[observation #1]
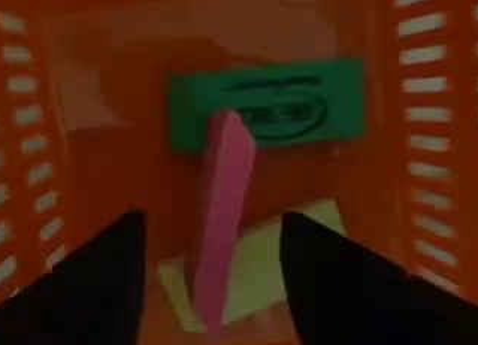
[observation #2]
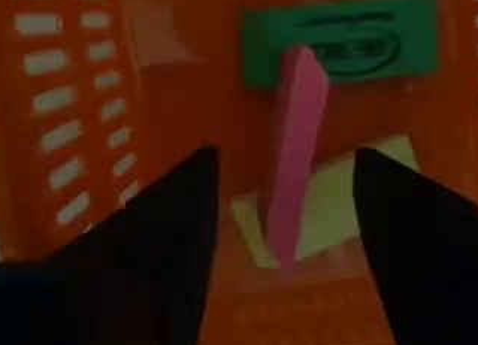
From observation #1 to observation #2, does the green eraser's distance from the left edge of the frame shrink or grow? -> grow
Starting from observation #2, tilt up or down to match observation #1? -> up
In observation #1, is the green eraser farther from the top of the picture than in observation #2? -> yes
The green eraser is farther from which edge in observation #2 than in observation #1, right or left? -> left
